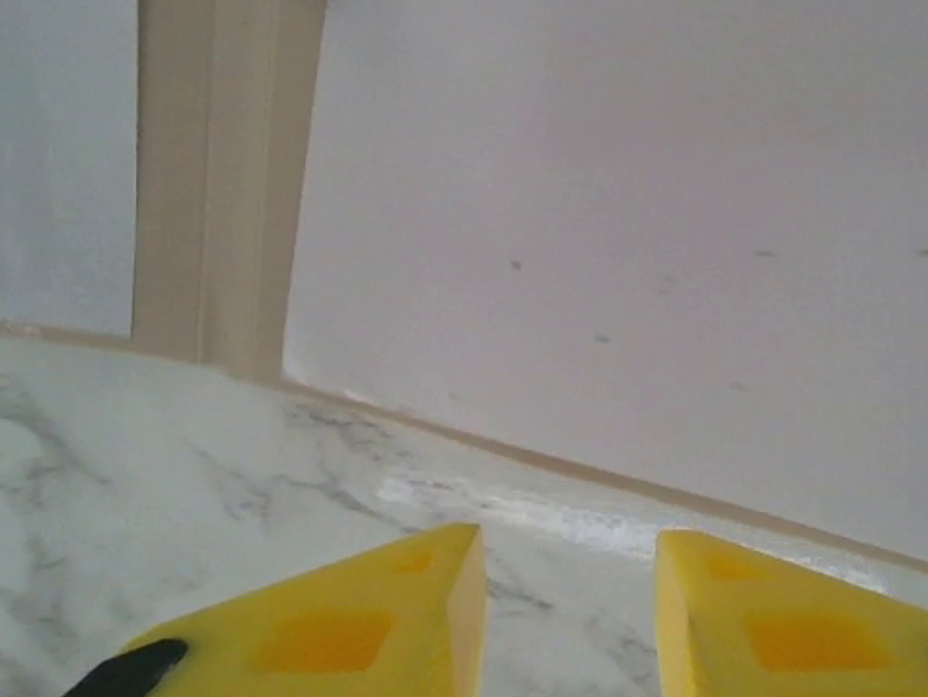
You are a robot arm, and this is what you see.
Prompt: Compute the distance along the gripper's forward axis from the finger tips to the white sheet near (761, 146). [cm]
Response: ~8.8 cm

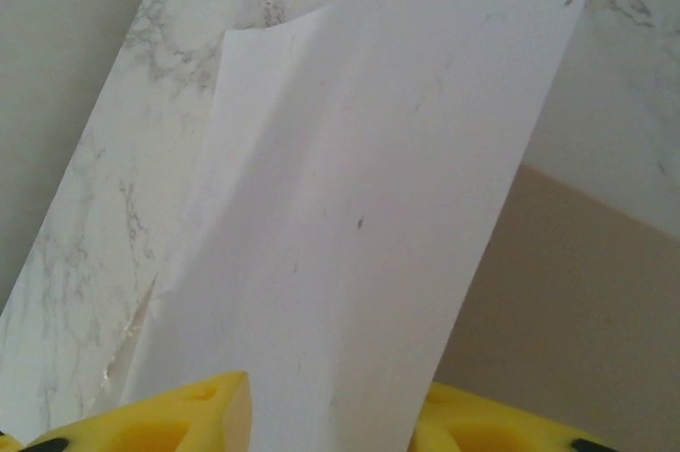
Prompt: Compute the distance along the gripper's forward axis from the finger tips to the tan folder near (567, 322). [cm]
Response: ~1.7 cm

